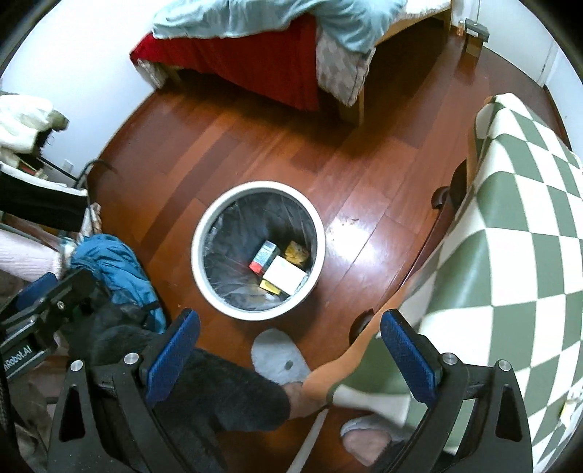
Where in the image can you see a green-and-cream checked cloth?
[510,233]

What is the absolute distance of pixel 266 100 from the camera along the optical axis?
87.1cm

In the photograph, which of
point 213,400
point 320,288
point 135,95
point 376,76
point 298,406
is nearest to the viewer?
point 213,400

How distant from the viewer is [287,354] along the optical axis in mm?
516

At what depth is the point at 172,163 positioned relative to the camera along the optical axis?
898 millimetres

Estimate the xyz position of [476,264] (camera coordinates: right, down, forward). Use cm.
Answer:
(17.5, 1.6, 15.7)

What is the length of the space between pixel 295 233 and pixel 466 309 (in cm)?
43.2

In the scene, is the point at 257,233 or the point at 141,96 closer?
the point at 257,233

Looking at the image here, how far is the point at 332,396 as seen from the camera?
18.8cm

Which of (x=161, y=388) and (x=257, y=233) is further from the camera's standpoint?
(x=257, y=233)

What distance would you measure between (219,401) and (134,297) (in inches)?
18.32

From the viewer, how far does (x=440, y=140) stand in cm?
65.2

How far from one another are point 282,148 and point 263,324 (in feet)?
1.99

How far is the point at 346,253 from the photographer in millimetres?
627

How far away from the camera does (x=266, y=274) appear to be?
22.30 inches

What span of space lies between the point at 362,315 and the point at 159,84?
1881mm

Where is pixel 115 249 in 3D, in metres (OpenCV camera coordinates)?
(-0.605, 0.009, 0.605)

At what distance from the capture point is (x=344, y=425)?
474 mm
